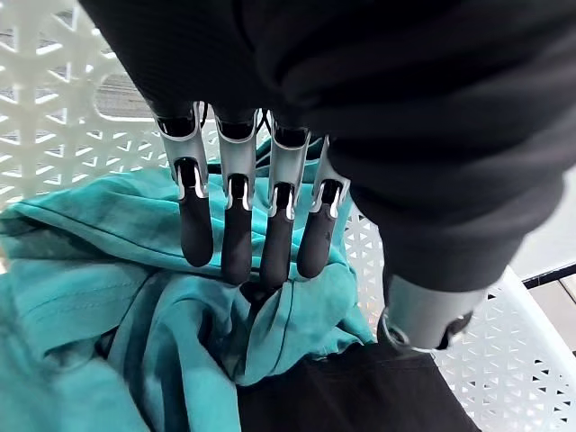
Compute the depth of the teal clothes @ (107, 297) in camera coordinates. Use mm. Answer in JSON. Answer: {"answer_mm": 142}
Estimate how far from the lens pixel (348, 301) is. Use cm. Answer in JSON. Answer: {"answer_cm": 17.3}
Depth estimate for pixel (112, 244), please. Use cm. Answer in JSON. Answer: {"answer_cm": 14.6}
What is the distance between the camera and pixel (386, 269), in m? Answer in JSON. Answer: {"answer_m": 0.080}
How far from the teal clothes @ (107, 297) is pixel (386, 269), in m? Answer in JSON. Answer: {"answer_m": 0.141}
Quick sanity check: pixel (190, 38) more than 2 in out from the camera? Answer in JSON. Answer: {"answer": true}
